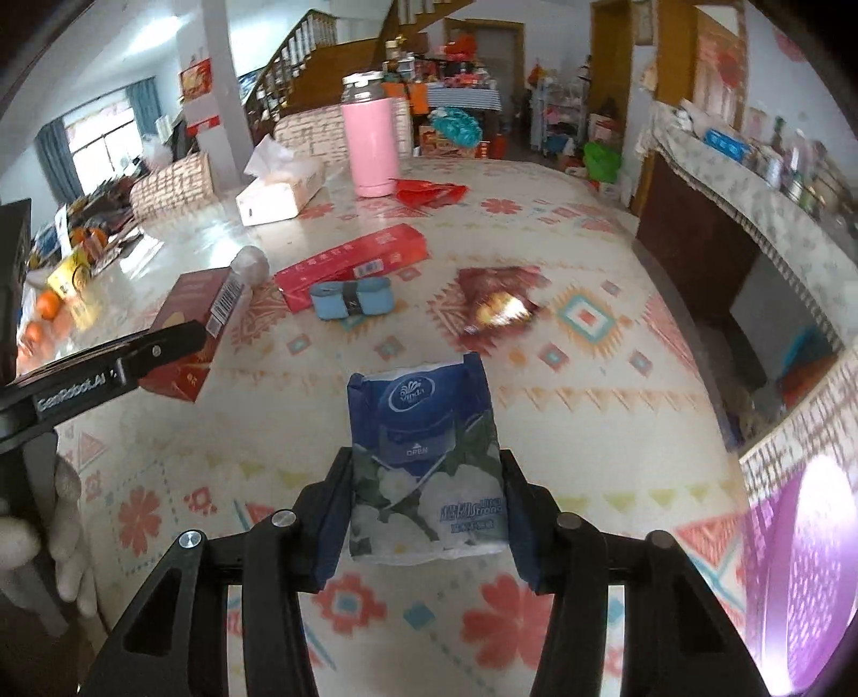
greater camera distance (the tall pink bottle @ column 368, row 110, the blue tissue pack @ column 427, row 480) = the tall pink bottle
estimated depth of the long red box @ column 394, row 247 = 27.3 cm
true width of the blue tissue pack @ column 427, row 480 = 4.9 cm
